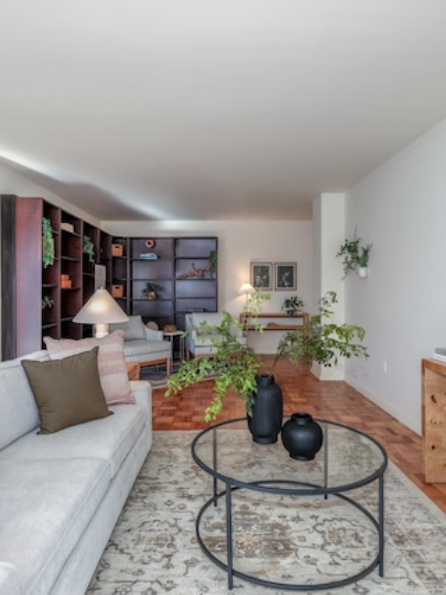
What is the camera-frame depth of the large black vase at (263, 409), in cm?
198.4
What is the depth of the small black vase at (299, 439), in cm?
184.8
